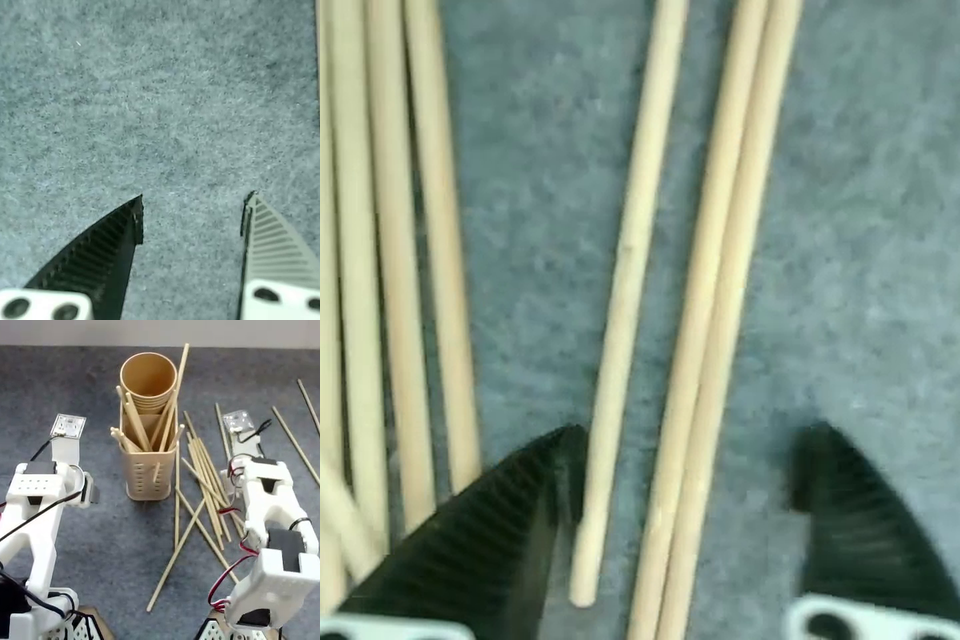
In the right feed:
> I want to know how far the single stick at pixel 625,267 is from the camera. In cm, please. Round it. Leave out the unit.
11
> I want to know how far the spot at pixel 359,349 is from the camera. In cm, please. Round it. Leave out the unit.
11
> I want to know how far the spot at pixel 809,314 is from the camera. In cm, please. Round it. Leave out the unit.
12
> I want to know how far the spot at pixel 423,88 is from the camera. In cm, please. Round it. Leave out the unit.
11
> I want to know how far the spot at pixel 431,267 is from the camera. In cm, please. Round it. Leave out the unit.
11
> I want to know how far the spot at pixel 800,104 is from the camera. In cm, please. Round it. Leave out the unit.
12
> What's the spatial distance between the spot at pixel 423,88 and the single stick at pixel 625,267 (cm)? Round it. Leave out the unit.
5
